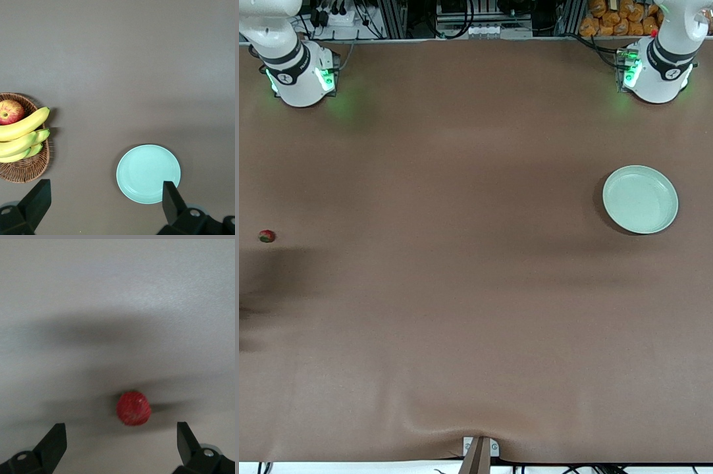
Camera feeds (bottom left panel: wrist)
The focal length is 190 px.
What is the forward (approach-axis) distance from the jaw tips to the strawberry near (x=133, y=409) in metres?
0.006 m
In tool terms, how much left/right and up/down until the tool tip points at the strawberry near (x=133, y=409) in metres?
0.010 m right; 0.013 m up
